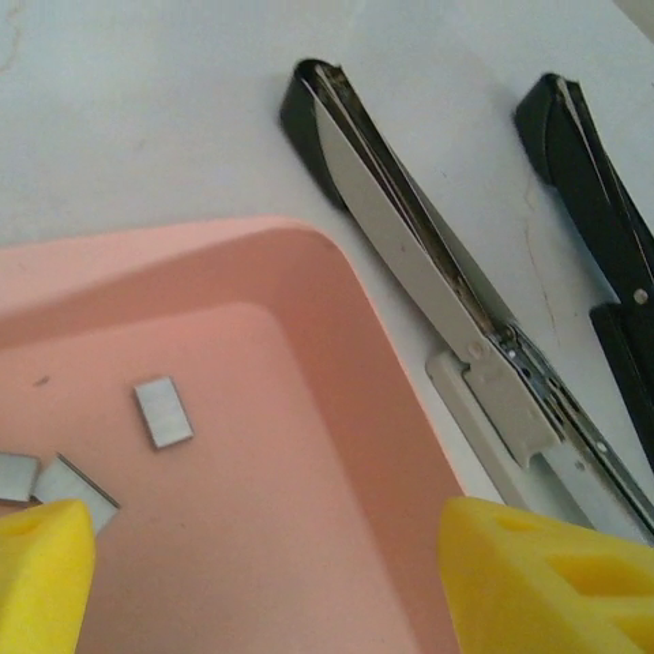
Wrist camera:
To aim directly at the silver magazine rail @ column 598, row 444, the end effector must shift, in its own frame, down.
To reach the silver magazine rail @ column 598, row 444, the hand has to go right.
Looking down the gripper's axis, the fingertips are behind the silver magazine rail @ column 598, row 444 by 0.08 metres.
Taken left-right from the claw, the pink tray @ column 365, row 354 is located 0.03 metres to the right.
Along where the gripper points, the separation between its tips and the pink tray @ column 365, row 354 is 0.07 metres.
